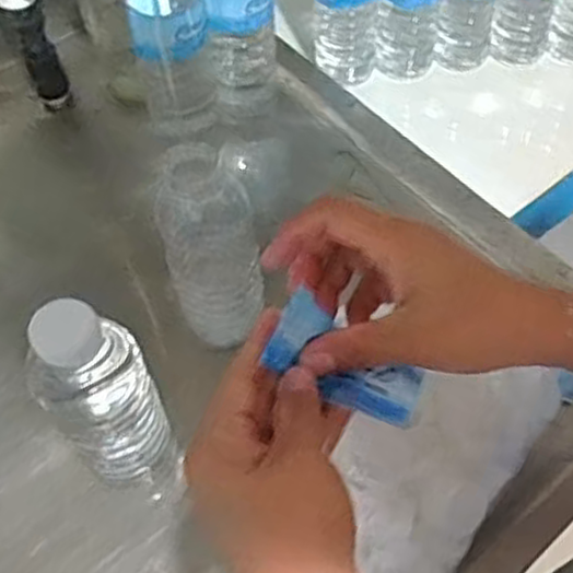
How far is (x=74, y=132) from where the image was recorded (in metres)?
0.721

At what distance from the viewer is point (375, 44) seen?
759mm

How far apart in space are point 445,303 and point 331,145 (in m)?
0.346

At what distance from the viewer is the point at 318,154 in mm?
669

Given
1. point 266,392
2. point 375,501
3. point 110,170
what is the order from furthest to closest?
point 110,170 → point 375,501 → point 266,392

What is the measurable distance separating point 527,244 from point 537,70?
25.9 cm

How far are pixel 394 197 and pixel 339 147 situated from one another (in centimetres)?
6.8

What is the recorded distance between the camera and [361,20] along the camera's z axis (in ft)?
2.457

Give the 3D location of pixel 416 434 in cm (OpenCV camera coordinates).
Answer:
(7.3, 8.4, 43.6)

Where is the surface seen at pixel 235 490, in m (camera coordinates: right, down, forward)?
(-0.018, 0.078, 0.301)

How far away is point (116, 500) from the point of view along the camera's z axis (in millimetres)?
523

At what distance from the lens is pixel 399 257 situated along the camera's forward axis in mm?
359

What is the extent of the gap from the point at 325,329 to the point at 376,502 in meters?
0.107

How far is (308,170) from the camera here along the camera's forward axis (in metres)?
0.656

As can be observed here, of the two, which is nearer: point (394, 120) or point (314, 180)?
point (314, 180)

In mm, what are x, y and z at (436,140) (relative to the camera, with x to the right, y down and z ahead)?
(152, -145, 789)

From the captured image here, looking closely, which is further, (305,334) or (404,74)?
(404,74)

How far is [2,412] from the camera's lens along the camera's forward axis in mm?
587

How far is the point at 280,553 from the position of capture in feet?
0.947

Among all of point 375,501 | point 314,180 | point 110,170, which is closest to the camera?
point 375,501

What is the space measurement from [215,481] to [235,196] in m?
0.208

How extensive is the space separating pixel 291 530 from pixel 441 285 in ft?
0.424

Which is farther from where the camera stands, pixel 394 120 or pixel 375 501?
pixel 394 120
